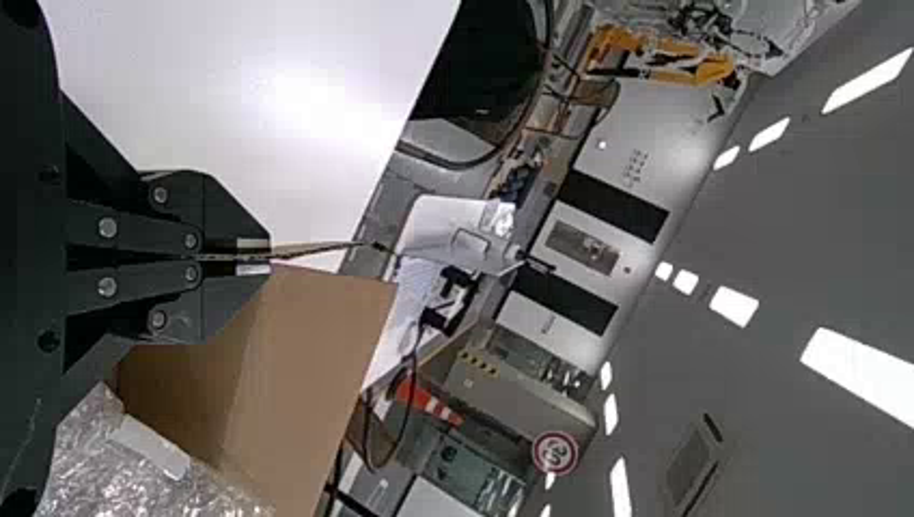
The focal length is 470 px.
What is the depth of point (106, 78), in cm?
25.2
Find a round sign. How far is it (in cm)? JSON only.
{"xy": [557, 453], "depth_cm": 475.0}
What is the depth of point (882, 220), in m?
3.11
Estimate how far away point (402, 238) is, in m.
1.06
